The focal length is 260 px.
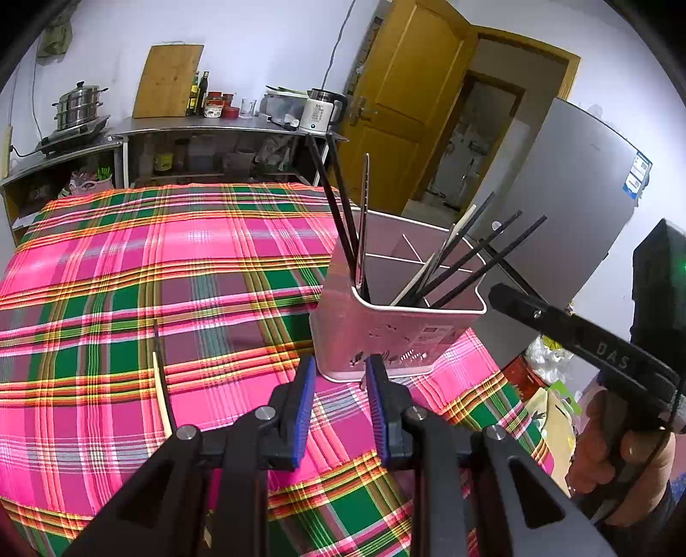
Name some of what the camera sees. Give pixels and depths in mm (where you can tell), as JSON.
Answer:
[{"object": "yellow door", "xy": [407, 99], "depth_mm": 1275}, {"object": "cutting board", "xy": [166, 82]}, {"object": "pink divided utensil holder", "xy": [398, 335], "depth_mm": 223}, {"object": "steamer pot", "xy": [79, 106]}, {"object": "kettle", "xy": [319, 114], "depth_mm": 1053}, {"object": "steel counter", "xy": [205, 129], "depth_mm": 842}]

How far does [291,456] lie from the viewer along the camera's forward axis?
0.214 ft

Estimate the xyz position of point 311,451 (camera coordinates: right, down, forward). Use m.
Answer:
(-0.024, 0.132, 0.194)

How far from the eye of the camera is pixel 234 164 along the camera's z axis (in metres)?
1.290

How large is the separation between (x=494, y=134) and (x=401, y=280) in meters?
3.581

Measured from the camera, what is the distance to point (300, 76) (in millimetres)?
1183

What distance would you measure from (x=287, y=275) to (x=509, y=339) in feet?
3.402

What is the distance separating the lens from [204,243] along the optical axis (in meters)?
0.332

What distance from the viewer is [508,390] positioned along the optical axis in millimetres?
304

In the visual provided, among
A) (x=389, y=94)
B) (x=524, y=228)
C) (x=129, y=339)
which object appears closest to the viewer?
(x=129, y=339)

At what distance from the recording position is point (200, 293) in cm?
27.4

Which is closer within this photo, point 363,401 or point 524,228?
point 363,401

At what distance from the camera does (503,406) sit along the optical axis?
28.3 centimetres

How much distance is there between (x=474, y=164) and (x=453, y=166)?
1.450 feet

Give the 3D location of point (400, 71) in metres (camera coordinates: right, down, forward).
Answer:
(0.357, -1.302, 1.098)

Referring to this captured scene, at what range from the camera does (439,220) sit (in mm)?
2944

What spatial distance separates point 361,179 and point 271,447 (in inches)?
68.31

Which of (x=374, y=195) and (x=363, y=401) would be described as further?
(x=374, y=195)
